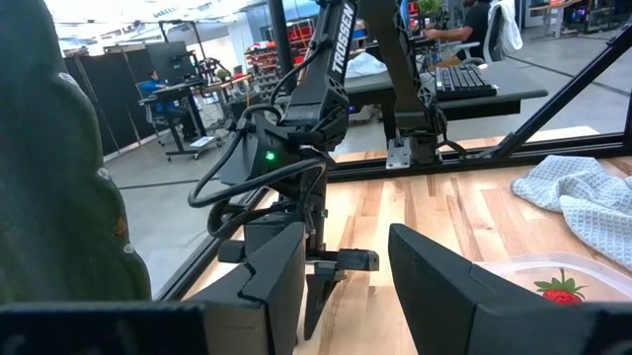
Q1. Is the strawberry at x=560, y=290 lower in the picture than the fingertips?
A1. yes

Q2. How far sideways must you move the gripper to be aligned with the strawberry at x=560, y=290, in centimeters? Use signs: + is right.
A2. 29.6

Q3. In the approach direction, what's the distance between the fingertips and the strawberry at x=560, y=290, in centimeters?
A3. 23.4

